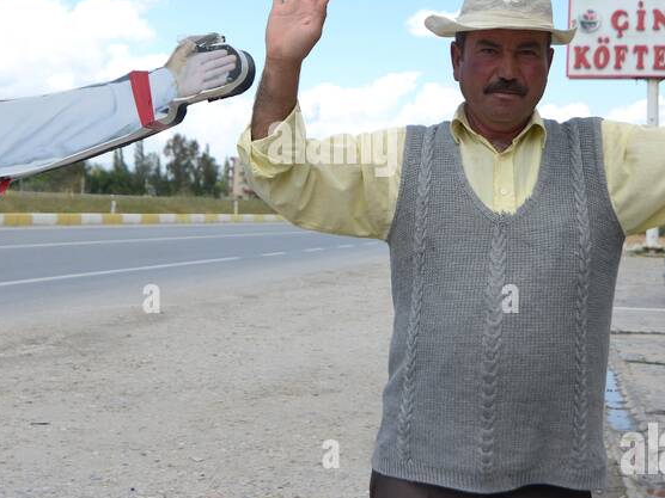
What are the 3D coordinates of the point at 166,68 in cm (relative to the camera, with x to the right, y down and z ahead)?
(-47, -52, 319)

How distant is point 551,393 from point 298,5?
111 cm

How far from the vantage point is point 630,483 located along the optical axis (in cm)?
628

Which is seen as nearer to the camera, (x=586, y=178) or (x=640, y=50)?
(x=586, y=178)

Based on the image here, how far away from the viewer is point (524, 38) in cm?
274

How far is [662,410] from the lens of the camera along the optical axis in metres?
8.53

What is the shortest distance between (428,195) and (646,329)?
12.1 metres

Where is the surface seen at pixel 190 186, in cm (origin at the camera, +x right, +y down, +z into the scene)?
(-760, -335, 5991)

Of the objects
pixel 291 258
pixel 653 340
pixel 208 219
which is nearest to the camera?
pixel 653 340

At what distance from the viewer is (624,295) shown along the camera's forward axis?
1899 cm

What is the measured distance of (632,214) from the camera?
8.81ft

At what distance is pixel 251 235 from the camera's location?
3361 cm

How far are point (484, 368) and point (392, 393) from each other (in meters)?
0.25

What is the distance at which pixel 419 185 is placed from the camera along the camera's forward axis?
2.68 m

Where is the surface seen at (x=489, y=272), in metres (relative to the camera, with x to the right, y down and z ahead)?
(0.37, 0.05, 2.61)

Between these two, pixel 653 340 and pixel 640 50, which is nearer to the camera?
pixel 653 340

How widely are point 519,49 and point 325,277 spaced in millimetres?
17052

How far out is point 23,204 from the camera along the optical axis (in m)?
39.7

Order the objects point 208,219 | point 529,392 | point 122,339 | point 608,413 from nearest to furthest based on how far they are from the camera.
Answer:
point 529,392, point 608,413, point 122,339, point 208,219

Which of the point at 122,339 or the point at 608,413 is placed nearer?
the point at 608,413

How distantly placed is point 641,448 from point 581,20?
2207cm

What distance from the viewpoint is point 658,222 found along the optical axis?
2685 mm

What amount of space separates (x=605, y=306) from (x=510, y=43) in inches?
26.9
